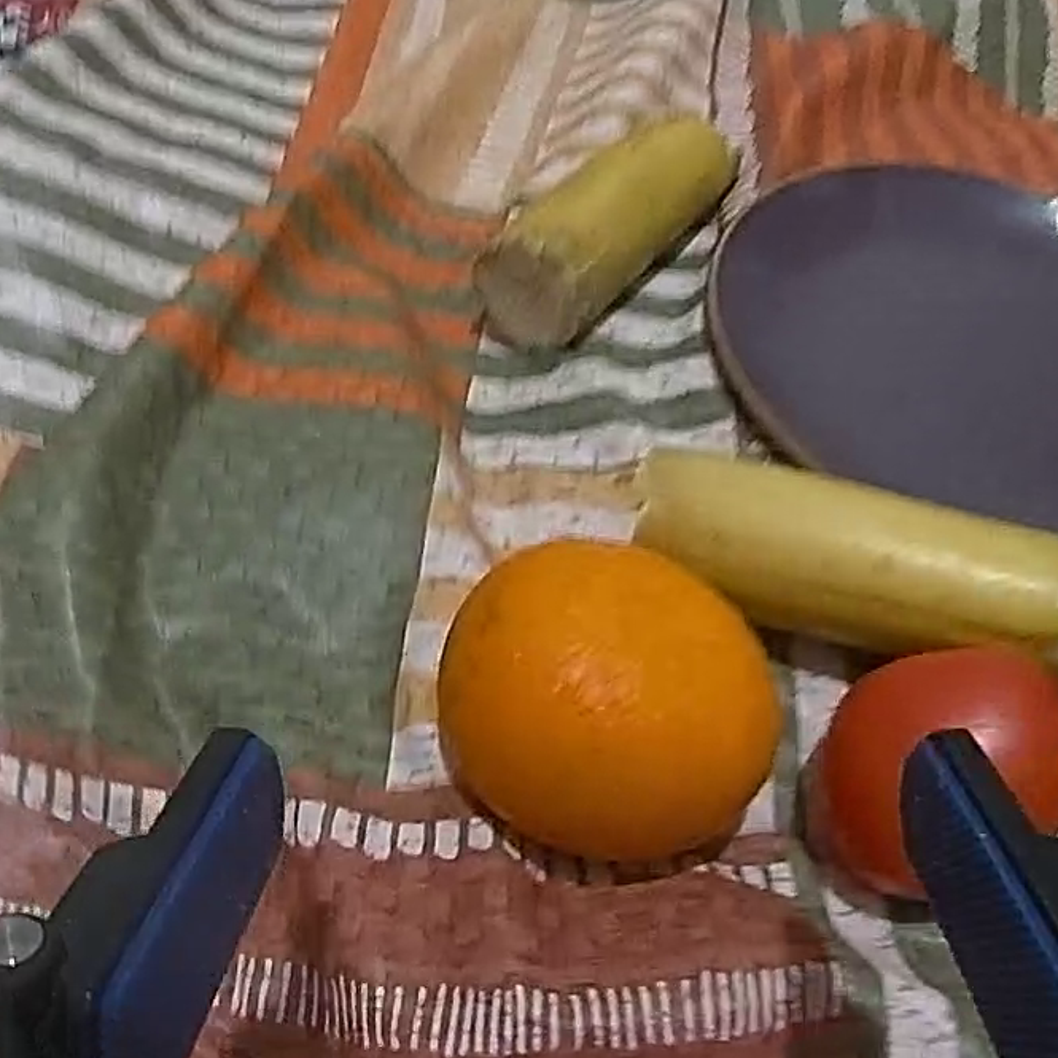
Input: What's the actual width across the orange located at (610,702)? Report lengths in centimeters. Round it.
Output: around 6 cm
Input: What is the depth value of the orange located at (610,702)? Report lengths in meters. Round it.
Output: around 0.15 m
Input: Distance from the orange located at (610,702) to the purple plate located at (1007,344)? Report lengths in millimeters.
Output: around 207 mm
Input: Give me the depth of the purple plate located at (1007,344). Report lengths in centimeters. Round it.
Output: around 29 cm
